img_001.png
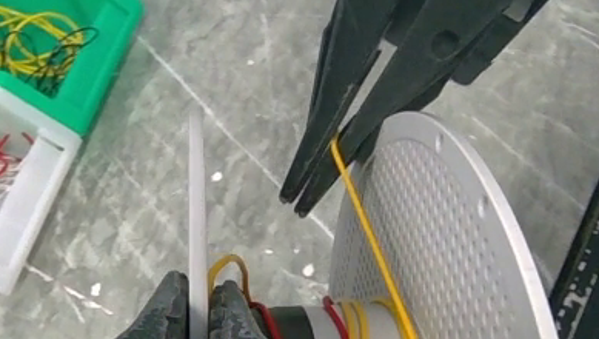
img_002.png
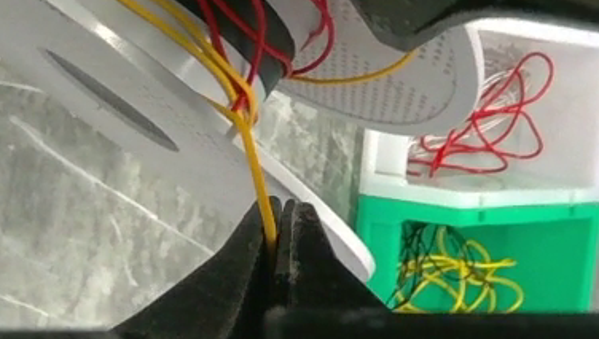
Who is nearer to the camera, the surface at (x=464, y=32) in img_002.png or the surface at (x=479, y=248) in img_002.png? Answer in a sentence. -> Of the surface at (x=464, y=32) in img_002.png and the surface at (x=479, y=248) in img_002.png, the shallower in depth is the surface at (x=464, y=32) in img_002.png.
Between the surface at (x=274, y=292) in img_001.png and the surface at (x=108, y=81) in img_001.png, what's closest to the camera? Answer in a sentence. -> Of the surface at (x=274, y=292) in img_001.png and the surface at (x=108, y=81) in img_001.png, nearest the camera position is the surface at (x=274, y=292) in img_001.png.
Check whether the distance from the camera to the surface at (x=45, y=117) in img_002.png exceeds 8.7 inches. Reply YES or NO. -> YES
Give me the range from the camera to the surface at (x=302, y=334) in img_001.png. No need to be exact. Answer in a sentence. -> The z-distance from the camera to the surface at (x=302, y=334) in img_001.png is 7 inches.
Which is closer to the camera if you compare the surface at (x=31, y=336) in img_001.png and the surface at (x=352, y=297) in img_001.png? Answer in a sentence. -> Between the surface at (x=31, y=336) in img_001.png and the surface at (x=352, y=297) in img_001.png, the one more in the foreground is the surface at (x=352, y=297) in img_001.png.
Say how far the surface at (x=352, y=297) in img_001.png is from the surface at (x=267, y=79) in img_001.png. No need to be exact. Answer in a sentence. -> The surface at (x=352, y=297) in img_001.png and the surface at (x=267, y=79) in img_001.png are 11 inches apart.
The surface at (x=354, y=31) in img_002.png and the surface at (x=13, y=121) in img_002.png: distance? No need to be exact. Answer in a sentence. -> Going straight from the surface at (x=354, y=31) in img_002.png to the surface at (x=13, y=121) in img_002.png covers 9 inches.
